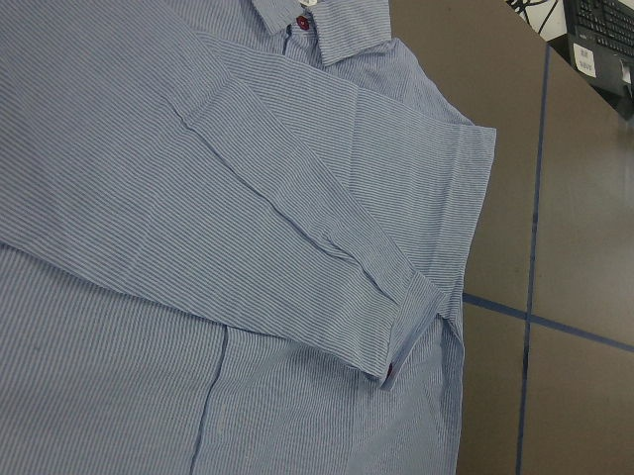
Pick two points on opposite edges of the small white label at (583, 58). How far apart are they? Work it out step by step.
Physical size ≈ 5.2 cm
Opposite edges: (582, 46), (586, 75)
Size in the image = √((586 − 582)² + (75 − 46)²) = 29 px
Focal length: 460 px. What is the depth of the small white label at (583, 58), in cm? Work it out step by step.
Distance from the camera = focal length × physical size / size in the image = 460 × 5.2 / 29 = 82.5 cm
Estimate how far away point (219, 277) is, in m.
0.325
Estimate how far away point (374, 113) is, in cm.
43.6
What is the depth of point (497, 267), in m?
0.548
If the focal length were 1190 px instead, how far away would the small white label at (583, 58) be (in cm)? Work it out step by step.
Distance from the camera = focal length × physical size / size in the image = 1190 × 5.2 / 29 = 213.4 cm
